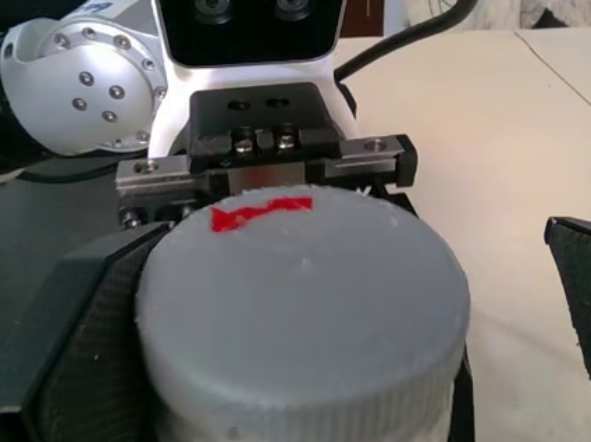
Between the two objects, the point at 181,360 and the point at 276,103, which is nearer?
the point at 181,360

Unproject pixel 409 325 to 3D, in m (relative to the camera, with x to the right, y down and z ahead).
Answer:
(0.015, 0.014, 0.071)

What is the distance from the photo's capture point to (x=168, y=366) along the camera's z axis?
2.78 inches

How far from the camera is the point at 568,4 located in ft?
3.48

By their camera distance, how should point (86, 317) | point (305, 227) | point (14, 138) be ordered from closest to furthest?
1. point (86, 317)
2. point (305, 227)
3. point (14, 138)

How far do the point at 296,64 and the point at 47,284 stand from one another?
97 mm

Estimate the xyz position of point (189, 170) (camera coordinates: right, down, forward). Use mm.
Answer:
(-25, -12, 131)

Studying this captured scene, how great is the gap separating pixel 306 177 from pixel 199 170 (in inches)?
1.04

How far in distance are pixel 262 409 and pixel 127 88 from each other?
0.18m

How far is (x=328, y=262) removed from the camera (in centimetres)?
8.0

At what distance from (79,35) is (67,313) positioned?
0.545 feet

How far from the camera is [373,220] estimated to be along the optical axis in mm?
88

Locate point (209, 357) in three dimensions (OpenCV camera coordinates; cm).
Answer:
(-1.1, 1.7, 7.0)

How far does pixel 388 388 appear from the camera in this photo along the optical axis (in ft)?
0.21

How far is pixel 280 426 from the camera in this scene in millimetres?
65

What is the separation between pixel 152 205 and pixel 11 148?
5.36 inches

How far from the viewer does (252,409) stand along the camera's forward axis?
65 millimetres

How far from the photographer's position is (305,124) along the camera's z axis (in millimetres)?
137

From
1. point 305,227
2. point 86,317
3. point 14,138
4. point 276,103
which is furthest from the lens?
point 14,138

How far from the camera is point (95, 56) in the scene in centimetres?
20.4

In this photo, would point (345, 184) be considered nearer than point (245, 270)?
No

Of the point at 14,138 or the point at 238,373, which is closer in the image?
the point at 238,373

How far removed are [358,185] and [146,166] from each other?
54 millimetres
